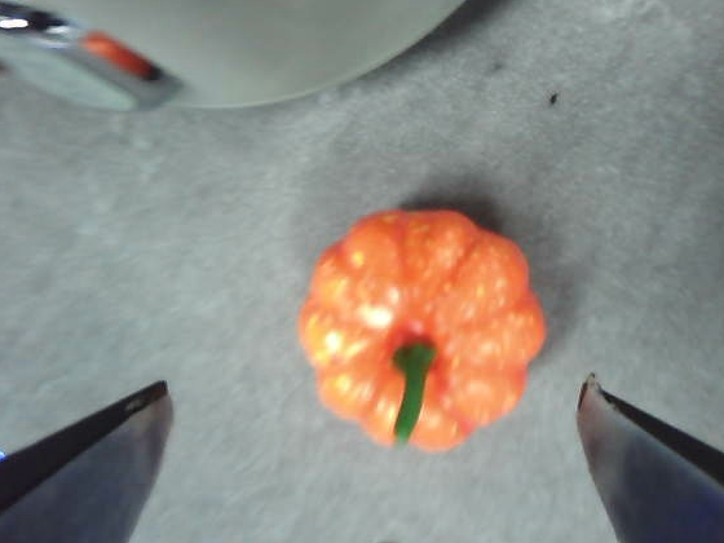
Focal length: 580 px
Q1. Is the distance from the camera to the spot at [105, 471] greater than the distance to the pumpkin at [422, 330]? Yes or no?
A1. no

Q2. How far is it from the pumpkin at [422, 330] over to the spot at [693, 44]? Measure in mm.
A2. around 147 millimetres

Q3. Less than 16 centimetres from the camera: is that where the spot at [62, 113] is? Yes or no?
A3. no

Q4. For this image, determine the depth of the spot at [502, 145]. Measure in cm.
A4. around 22.6 centimetres

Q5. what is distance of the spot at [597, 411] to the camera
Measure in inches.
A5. around 4.7 inches

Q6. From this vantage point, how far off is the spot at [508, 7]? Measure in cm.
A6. around 22.4 centimetres

